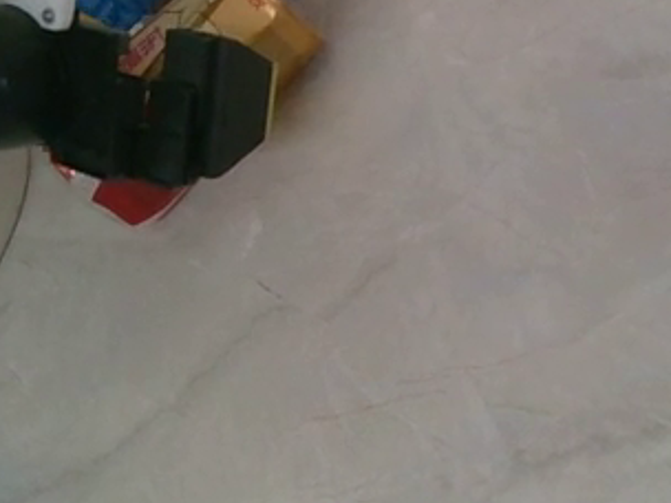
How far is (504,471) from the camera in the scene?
305 millimetres

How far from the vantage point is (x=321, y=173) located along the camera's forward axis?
1.378 feet

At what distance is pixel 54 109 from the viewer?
1.131ft

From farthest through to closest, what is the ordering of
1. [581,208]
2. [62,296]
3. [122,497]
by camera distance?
1. [62,296]
2. [122,497]
3. [581,208]

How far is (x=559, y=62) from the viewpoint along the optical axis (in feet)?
1.205

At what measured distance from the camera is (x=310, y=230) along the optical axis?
0.408 metres

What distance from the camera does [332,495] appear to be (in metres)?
0.341

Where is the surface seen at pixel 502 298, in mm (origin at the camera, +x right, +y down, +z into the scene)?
(65, 18, 334)

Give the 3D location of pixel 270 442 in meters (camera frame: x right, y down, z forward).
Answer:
(-0.026, 0.080, 0.369)

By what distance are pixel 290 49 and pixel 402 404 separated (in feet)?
0.618

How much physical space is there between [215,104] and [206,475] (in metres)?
0.158

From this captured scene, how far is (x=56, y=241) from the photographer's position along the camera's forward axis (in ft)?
1.696

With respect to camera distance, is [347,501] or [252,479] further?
[252,479]

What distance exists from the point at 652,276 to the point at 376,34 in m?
0.205

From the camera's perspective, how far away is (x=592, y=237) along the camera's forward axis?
32.3 centimetres

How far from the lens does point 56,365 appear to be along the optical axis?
469mm

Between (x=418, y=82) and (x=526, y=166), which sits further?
(x=418, y=82)

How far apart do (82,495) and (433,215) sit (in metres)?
0.210

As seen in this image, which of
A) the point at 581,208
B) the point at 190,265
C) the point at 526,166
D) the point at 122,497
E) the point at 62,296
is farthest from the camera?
the point at 62,296

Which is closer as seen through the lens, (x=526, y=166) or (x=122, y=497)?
(x=526, y=166)

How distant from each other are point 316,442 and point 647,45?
21.2 cm

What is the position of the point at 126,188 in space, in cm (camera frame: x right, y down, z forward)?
(-10.1, -3.1, 43.6)

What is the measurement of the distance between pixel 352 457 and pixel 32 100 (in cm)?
18.2
